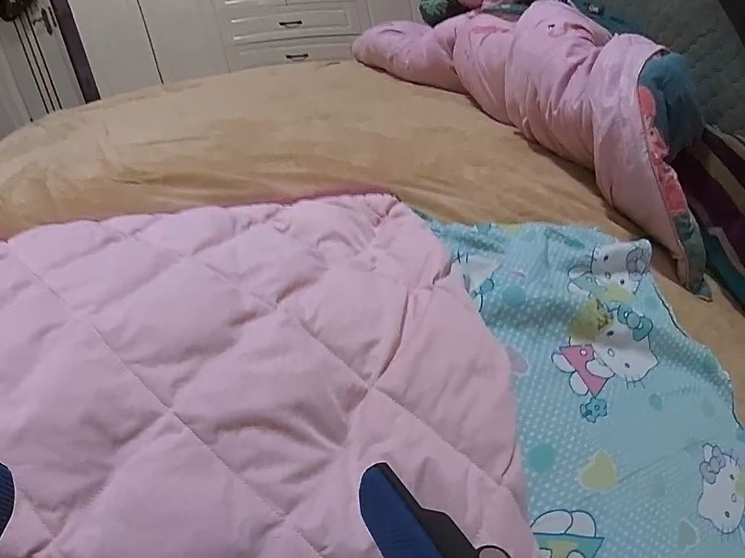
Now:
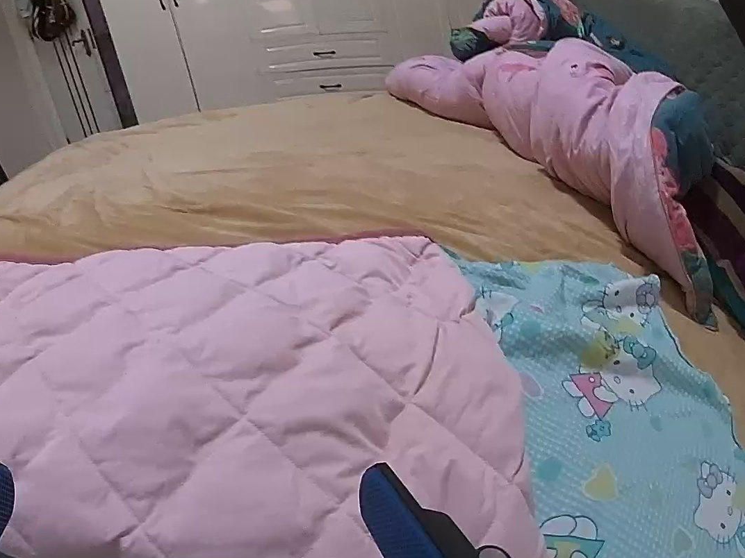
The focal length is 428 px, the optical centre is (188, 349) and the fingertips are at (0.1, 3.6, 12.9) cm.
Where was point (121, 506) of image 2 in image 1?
[33, 518]
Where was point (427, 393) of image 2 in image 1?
[394, 375]
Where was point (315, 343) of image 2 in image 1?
[257, 318]
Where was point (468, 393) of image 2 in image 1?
[446, 374]
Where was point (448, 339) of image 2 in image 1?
[420, 308]
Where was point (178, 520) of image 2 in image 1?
[93, 535]
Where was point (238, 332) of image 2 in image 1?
[166, 308]
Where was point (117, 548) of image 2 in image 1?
out of view
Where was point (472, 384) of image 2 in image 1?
[450, 362]
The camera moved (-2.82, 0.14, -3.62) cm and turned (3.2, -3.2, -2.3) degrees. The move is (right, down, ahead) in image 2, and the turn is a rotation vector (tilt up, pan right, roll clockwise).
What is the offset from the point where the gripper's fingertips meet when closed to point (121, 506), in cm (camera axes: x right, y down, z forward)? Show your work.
In image 1: (33, 518)
Lens distortion: too large to triangulate
Depth ≈ 20.6 cm
Right of the camera ≈ -3.4 cm
Down from the camera ≈ 8.0 cm
From the fingertips = (right, down, depth) - fingertips = (-3.4, 8.0, 20.6) - (0.1, 3.6, 12.9) = (-3.5, 4.4, 7.7) cm
If I closed now, would that point be between the fingertips? no
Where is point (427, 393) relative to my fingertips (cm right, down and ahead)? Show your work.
In image 1: (394, 375)
Lens distortion: too large to triangulate
Depth ≈ 20.7 cm
Right of the camera ≈ 13.1 cm
Down from the camera ≈ 2.4 cm
From the fingertips = (right, down, depth) - fingertips = (13.1, 2.4, 20.7) - (0.1, 3.6, 12.9) = (13.0, -1.2, 7.8) cm
If I closed now, would that point be between the fingertips? no
